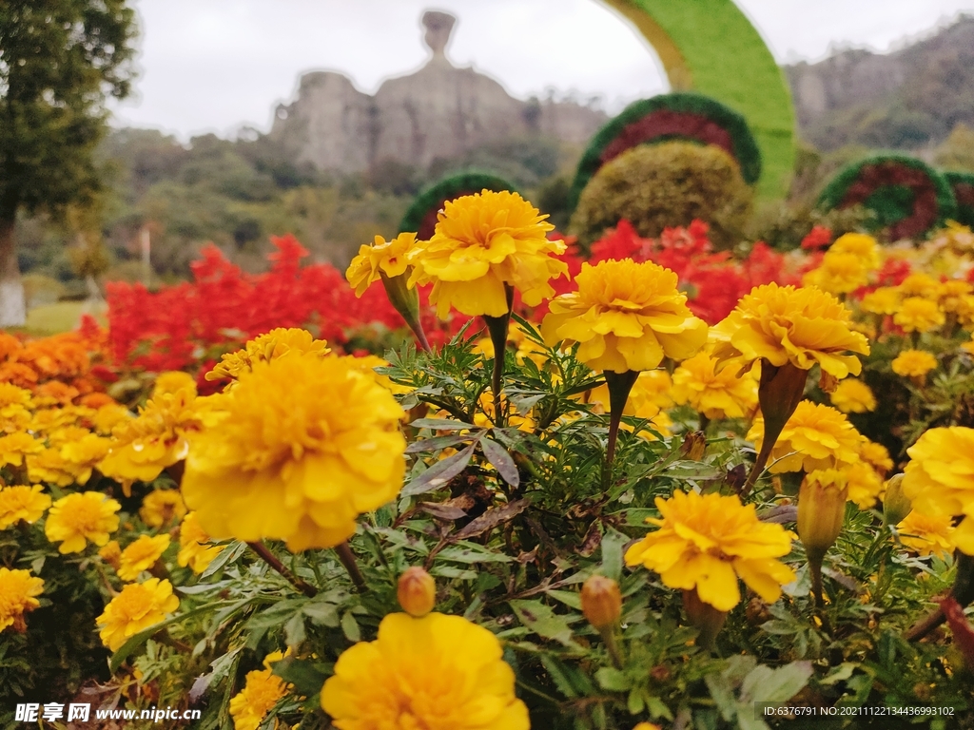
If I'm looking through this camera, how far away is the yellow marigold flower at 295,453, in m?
0.178 m
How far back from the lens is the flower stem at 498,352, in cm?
22.1 cm
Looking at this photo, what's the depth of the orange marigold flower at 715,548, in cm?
19.1 cm
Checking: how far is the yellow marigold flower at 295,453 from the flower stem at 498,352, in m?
0.075 m
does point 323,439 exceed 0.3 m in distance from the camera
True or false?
false
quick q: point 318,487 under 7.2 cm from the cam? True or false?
false
